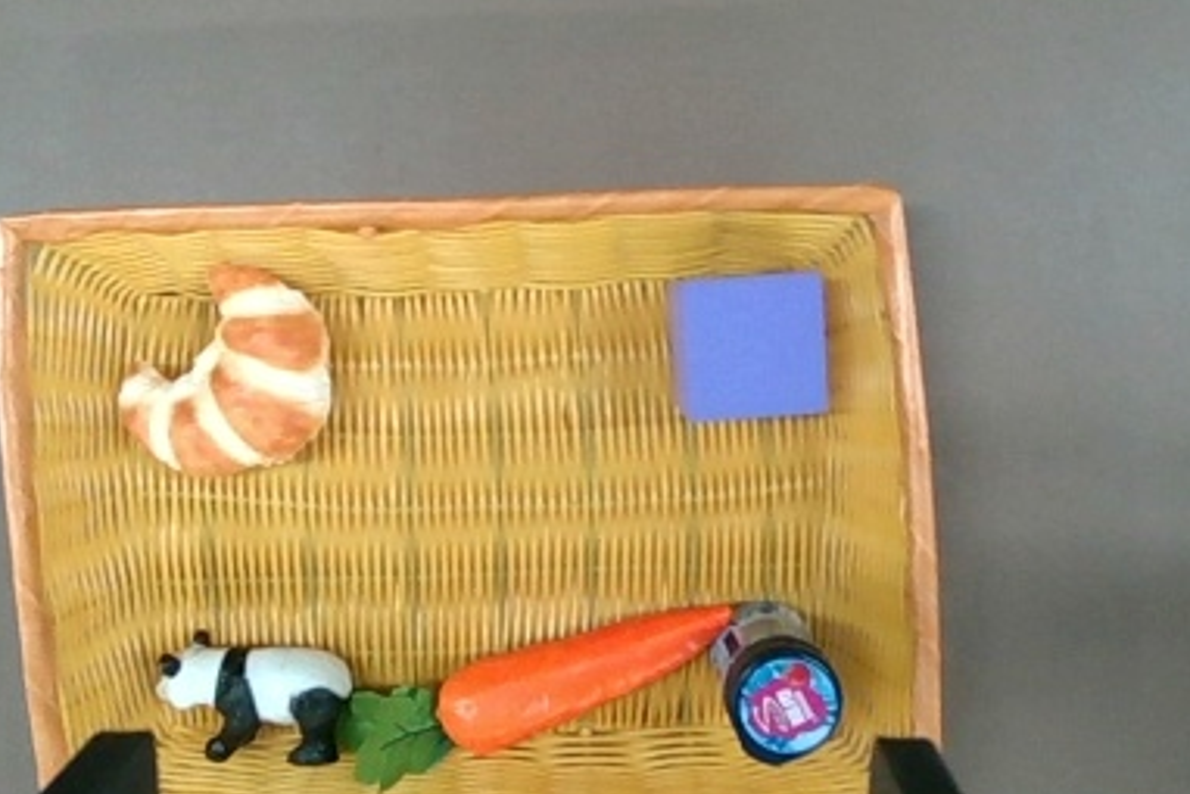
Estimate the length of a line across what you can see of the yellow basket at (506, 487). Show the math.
Actual span ≈ 39.5 cm
Edge pixels: (12, 538), (930, 506)
Span in the image = √((930 - 12)² + (538 - 506)²) = 919 px
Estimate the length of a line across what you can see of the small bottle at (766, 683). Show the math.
Actual span ≈ 4.2 cm
Edge pixels: (728, 703), (820, 657)
Span in the image = √((820 - 728)² + (703 - 657)²) = 103 px
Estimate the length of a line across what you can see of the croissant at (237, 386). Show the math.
Actual span ≈ 9.5 cm
Edge pixels: (173, 466), (306, 301)
Span in the image = √((306 - 173)² + (466 - 301)²) = 212 px
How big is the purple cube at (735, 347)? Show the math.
Actual span ≈ 6.5 cm
Edge pixels: (673, 352), (825, 342)
Span in the image = √((825 - 673)² + (352 - 342)²) = 152 px
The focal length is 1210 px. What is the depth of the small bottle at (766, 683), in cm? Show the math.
Depth = focal length × actual span / span in the image = 1210 × 4.2 / 103 = 49.3 cm
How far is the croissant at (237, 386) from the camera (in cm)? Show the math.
Depth = focal length × actual span / span in the image = 1210 × 9.5 / 212 = 54.2 cm
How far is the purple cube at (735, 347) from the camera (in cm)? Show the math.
Depth = focal length × actual span / span in the image = 1210 × 6.5 / 152 = 51.7 cm
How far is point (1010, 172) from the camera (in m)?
0.580
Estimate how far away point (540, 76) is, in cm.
57.7
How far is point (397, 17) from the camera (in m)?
0.576
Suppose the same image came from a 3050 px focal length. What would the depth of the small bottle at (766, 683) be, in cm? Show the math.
Depth = focal length × actual span / span in the image = 3050 × 4.2 / 103 = 124.4 cm
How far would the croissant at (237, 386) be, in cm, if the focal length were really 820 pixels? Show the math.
Depth = focal length × actual span / span in the image = 820 × 9.5 / 212 = 36.7 cm
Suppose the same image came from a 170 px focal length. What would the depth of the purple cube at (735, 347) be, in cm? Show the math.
Depth = focal length × actual span / span in the image = 170 × 6.5 / 152 = 7.3 cm
